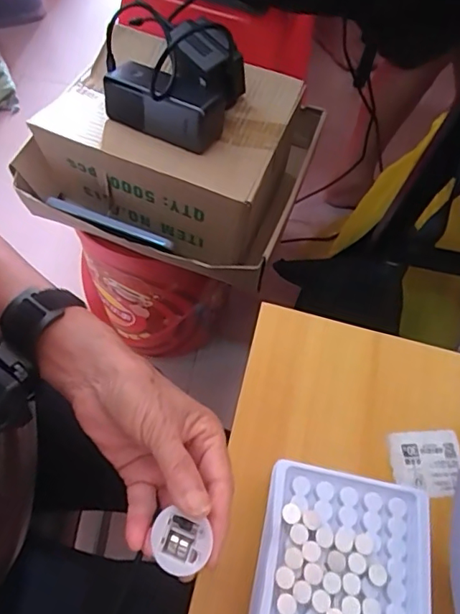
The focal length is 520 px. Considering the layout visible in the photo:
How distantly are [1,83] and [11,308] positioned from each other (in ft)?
3.238

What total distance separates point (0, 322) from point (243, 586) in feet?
0.850

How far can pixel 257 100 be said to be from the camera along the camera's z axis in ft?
1.878

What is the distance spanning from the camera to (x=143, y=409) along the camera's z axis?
11.69 inches

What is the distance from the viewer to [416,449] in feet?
1.389

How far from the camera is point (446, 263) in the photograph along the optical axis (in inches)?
29.06

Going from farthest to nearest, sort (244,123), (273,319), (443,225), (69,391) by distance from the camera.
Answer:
(443,225), (244,123), (273,319), (69,391)

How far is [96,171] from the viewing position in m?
0.559

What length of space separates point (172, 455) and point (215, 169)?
0.330 m

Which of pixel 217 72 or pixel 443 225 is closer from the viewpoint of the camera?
pixel 217 72

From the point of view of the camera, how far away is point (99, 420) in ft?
1.029

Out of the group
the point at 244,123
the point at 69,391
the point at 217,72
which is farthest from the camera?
the point at 244,123

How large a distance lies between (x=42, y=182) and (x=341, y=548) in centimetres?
53.5

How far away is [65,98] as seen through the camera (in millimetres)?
562

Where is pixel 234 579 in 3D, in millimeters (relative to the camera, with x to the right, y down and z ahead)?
(3, 200, 398)

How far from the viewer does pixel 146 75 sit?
52.6cm

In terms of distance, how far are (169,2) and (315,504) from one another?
2.185ft

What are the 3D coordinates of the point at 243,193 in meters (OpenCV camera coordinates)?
(0.013, -0.114, 0.509)

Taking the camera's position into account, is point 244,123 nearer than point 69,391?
No

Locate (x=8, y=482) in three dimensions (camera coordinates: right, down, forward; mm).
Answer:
(-175, 138, 412)

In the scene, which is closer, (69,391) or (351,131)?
(69,391)

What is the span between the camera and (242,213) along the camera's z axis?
52.2cm

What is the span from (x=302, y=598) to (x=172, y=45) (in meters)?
0.490
